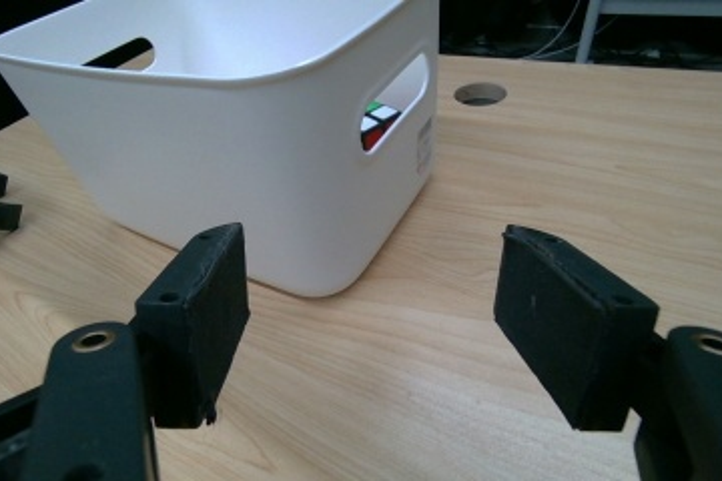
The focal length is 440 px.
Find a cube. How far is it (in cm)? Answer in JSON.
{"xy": [378, 121], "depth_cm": 29.4}
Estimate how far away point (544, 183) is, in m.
0.320
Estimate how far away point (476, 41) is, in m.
2.001
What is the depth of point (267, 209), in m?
0.218
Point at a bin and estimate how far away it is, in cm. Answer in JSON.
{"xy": [243, 163], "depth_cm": 20.1}
